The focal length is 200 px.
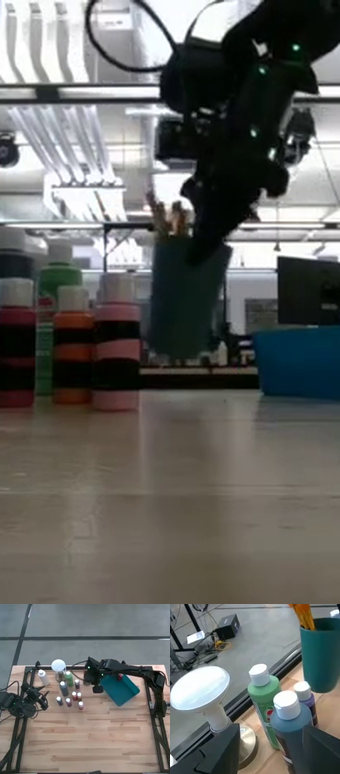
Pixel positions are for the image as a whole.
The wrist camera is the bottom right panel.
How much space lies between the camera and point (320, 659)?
34.1cm

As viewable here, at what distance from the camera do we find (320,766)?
83 millimetres

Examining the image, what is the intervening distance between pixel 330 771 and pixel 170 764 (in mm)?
214

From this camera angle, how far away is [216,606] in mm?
4940

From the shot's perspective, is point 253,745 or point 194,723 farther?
point 194,723

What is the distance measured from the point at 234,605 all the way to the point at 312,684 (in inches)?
187.49

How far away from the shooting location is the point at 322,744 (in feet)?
0.265

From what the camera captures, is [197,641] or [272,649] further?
[197,641]

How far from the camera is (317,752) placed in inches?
3.37

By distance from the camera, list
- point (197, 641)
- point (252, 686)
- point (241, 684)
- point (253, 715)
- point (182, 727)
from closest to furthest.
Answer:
point (252, 686) → point (253, 715) → point (182, 727) → point (241, 684) → point (197, 641)

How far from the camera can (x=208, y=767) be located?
0.200ft

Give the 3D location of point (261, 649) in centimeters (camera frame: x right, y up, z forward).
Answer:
(8.9, 51.7, 266.1)

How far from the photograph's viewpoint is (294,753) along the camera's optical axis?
0.801 feet

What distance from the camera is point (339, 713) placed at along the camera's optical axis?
39.1 cm

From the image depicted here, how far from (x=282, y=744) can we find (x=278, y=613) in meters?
3.560

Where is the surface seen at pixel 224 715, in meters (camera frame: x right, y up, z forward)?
(-0.050, -0.044, 0.332)

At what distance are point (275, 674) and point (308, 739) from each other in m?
0.447

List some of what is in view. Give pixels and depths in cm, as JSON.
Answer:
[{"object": "cup", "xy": [323, 652], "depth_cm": 33.2}]
